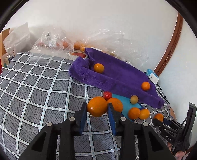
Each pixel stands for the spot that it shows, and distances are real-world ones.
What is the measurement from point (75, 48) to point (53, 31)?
16.0 centimetres

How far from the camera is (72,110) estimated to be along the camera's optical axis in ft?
0.425

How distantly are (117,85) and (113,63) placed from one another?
0.191 meters

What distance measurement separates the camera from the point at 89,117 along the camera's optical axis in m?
0.134

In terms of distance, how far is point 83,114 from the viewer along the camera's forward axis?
8.8 cm

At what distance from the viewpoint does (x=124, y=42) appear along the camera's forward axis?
402 millimetres

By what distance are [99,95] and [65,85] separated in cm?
8.2

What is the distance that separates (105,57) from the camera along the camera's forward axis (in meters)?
0.340

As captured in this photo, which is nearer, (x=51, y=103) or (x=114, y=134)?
(x=114, y=134)

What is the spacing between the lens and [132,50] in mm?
406

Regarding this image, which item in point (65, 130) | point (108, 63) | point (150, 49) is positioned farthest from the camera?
point (150, 49)

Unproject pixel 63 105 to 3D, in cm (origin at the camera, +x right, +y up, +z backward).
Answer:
(-6.3, -3.7, -12.8)

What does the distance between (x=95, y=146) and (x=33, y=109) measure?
0.125 m

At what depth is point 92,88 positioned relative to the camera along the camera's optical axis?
0.193 meters

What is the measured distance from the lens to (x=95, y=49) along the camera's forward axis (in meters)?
0.330

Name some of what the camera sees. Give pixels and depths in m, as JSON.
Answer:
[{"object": "grey checked cloth", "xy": [36, 92], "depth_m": 0.121}, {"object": "smooth round orange", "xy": [97, 106], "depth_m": 0.103}]

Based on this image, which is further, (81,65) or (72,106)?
(81,65)

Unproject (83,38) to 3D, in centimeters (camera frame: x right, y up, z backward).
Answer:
(-8.1, 28.4, -38.5)
